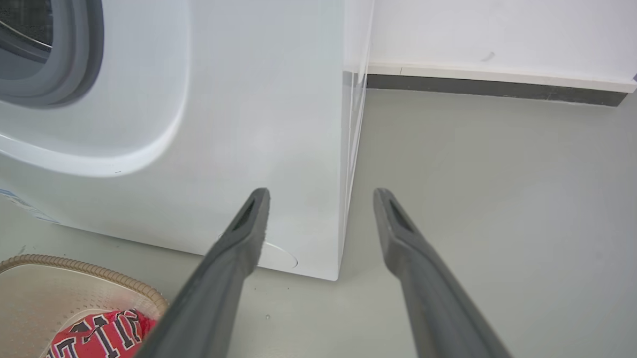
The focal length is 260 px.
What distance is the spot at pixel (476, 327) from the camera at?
5.9 cm
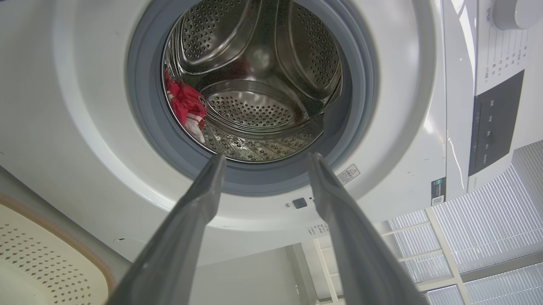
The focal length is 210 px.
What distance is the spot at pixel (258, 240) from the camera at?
43.4 cm
